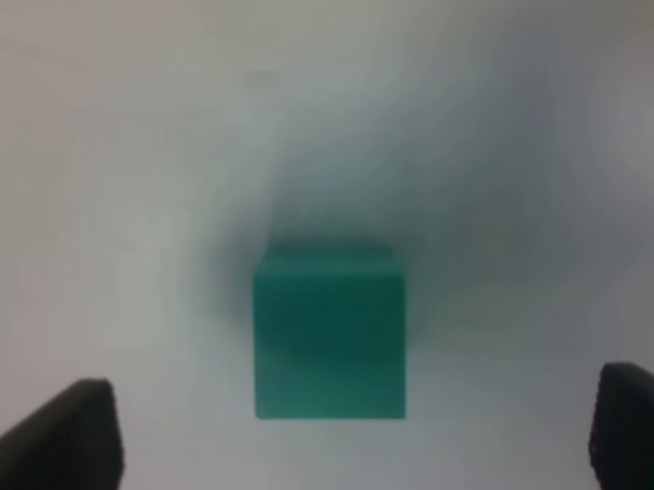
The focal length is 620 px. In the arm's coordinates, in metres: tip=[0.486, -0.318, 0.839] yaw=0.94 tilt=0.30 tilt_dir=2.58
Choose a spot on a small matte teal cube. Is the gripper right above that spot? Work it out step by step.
Small matte teal cube: pixel (329, 338)
Where the gripper would land: (337, 356)
Offset right in the image: about -0.002 m
Offset up in the image: about 0.005 m
Image right, in the arm's axes = (cos(yaw), sin(yaw)) = (cos(0.94), sin(0.94)) = (0.590, 0.808)
Image up, in the arm's axes = (-sin(yaw), cos(yaw)) = (-0.808, 0.590)
Move = offset right * image right + offset up * image up = -0.002 * (0.590, 0.808) + 0.005 * (-0.808, 0.590) = (-0.005, 0.001) m
Goal = tip + move = (0.486, -0.318) + (-0.005, 0.001) = (0.481, -0.317) m
Length of the move = sqrt((-0.005)^2 + 0.001^2) = 0.005 m
Lined up (within 0.02 m)? 0.005 < 0.02, so yes
